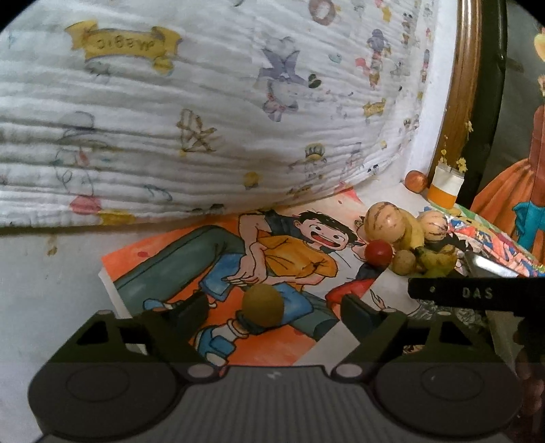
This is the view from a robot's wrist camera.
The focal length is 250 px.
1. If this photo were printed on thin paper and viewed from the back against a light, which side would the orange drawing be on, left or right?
Right
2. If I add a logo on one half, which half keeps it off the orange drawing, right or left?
Right
